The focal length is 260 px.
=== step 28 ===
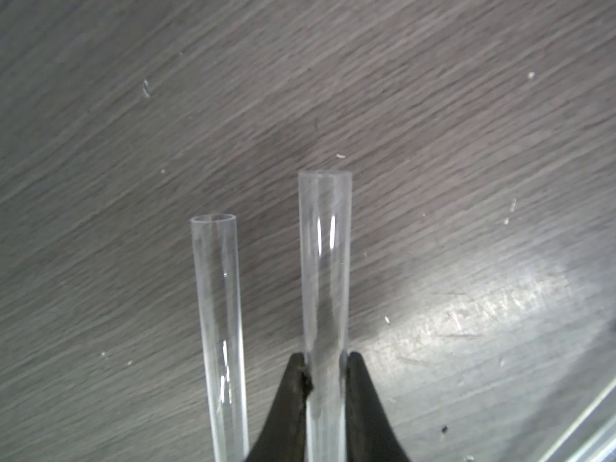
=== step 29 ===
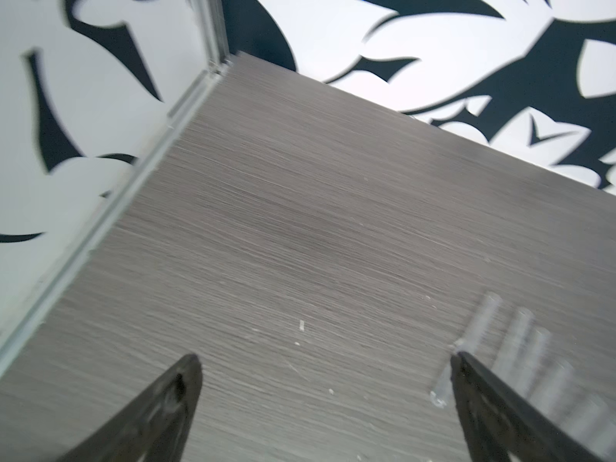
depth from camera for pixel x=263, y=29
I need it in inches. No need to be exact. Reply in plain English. 16 in or so.
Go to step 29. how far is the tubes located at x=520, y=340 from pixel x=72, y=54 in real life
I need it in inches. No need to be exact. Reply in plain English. About 22 in apart.
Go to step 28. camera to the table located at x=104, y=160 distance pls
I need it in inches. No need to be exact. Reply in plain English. Around 4 in.
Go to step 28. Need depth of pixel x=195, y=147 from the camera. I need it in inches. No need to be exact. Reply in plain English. It's about 4 in away.
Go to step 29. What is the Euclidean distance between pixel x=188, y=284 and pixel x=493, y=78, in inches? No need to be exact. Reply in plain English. It's about 21 in.
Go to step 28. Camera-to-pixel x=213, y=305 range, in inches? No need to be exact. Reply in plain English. It's about 4 in away.
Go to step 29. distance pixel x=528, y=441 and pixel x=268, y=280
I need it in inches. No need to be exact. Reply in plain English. I'd say 10 in.
